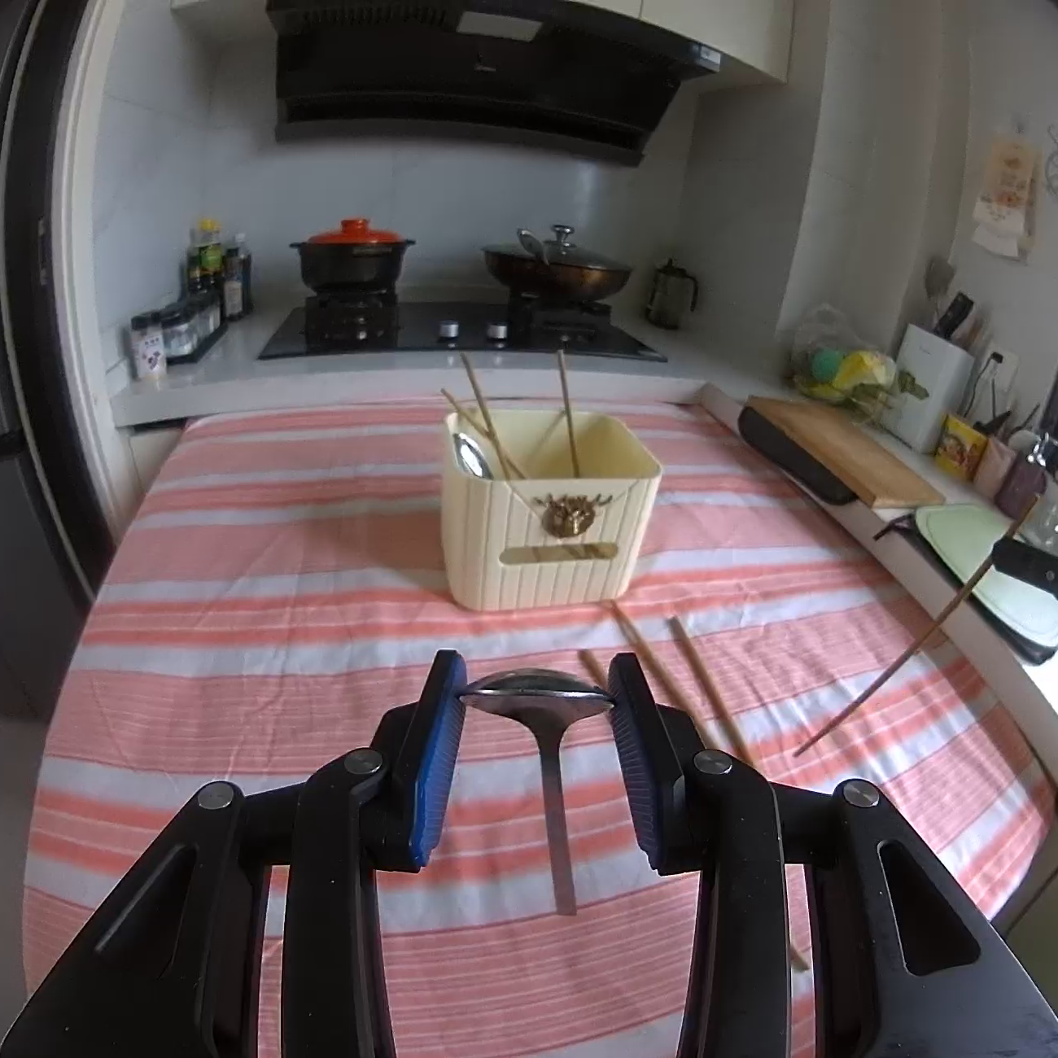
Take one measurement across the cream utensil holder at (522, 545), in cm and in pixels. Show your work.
Real size ≈ 17.9 cm
Opposite edges: (550, 411), (552, 605)
Size in the image = √((552 - 550)² + (605 - 411)²) = 194 px
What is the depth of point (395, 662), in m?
0.36
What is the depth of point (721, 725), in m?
0.34
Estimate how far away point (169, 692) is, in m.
0.29
